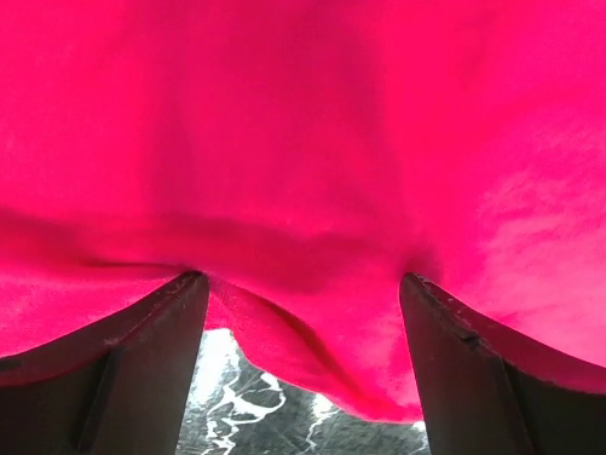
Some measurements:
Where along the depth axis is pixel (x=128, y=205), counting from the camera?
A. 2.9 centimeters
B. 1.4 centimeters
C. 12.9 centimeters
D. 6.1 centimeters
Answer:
C.
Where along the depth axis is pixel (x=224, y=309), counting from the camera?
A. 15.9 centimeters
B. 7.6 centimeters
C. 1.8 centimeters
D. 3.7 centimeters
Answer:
A.
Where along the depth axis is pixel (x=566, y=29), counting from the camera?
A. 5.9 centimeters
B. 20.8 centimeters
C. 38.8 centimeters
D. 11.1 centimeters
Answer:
D.
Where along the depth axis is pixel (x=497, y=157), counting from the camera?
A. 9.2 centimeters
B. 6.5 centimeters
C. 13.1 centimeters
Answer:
C.
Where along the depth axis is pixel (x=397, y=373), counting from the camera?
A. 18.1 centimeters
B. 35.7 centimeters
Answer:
A.
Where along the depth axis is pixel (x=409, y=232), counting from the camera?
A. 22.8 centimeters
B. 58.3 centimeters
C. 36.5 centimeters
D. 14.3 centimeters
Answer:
D.
